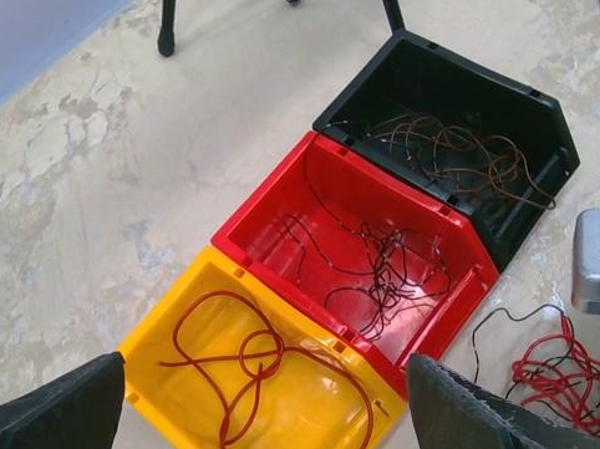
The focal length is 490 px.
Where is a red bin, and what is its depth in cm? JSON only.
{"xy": [258, 219], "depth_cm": 37.4}
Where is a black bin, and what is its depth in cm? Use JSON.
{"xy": [445, 76], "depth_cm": 39.5}
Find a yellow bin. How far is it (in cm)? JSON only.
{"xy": [295, 418], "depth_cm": 37.6}
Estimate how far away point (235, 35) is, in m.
0.525
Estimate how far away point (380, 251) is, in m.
0.412
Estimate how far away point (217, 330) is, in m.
0.402
